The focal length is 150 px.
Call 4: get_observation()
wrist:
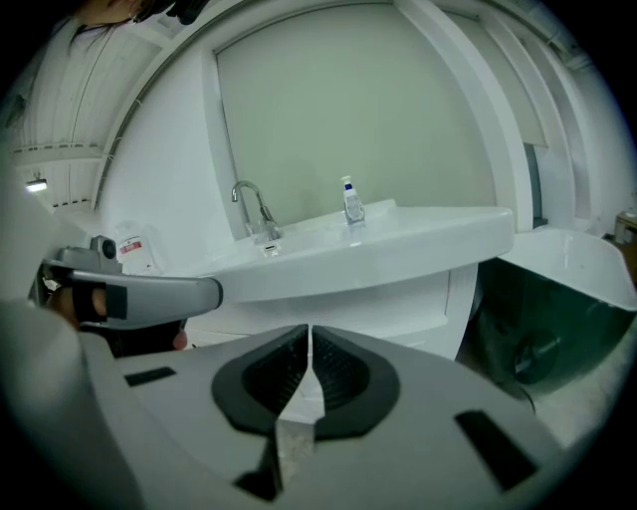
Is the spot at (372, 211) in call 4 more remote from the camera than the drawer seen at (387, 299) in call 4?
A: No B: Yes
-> B
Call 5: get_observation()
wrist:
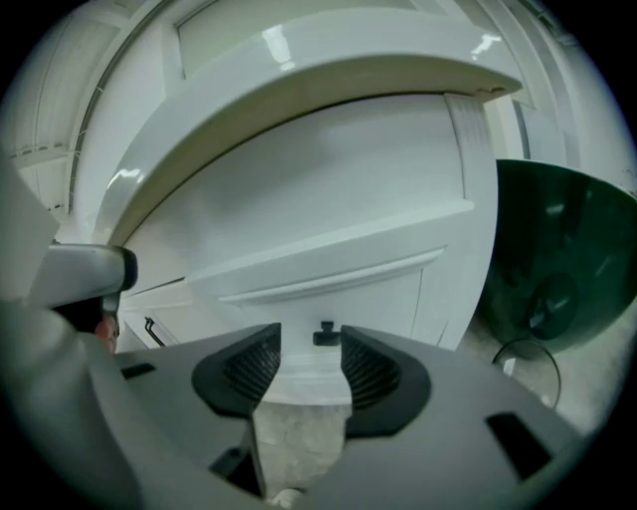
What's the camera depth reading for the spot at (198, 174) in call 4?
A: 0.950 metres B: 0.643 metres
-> B
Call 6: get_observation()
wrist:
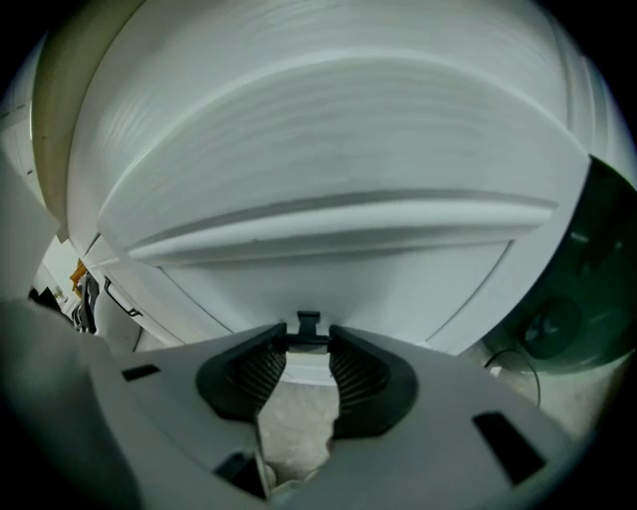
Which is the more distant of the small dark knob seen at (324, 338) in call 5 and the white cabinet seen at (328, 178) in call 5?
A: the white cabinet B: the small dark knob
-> B
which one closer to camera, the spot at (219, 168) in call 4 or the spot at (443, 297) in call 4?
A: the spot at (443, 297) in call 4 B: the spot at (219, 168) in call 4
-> A
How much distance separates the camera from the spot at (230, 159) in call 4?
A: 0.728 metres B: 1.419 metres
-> A
